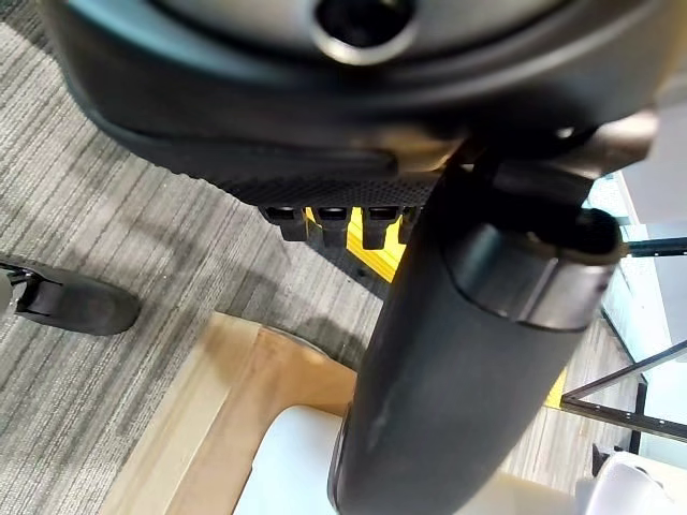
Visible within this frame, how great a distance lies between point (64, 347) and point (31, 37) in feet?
1.352

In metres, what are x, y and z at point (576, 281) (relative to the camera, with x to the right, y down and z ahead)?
(0.042, 0.002, 0.063)

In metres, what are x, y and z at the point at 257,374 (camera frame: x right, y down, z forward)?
(-0.112, 0.115, 0.358)

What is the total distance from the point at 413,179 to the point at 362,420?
0.066m

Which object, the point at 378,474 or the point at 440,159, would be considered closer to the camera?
the point at 440,159

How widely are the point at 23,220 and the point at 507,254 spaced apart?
1.858 feet

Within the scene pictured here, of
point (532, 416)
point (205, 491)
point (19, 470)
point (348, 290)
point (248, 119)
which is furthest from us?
point (348, 290)

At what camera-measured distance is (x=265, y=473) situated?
0.333 meters

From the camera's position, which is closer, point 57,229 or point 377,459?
point 377,459

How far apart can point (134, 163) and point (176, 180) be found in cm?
5.6

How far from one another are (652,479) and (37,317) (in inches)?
23.20

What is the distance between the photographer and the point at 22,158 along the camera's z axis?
0.403 metres

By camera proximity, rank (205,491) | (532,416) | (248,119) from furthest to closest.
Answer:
(205,491)
(532,416)
(248,119)

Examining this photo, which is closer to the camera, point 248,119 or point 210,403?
point 248,119

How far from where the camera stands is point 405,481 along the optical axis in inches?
3.59

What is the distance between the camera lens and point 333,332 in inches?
24.93

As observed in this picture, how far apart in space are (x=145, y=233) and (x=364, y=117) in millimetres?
526

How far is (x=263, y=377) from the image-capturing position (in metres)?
0.361

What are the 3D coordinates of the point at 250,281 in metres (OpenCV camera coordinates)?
(-0.182, 0.019, 0.546)

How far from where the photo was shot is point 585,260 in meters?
0.061

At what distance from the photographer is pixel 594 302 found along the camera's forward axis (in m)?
0.067

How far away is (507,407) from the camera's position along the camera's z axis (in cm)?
7.5

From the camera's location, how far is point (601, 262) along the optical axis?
0.063 metres
